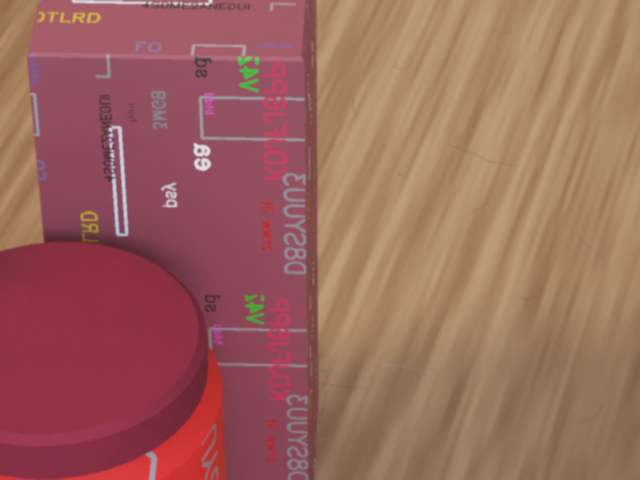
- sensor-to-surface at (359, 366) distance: 32.5 inches
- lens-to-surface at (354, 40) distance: 38.3 inches
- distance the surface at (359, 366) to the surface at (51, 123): 8.1 inches
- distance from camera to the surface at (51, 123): 25.6 inches
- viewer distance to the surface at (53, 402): 24.2 inches
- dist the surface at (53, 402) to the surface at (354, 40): 15.1 inches
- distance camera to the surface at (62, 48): 25.2 inches
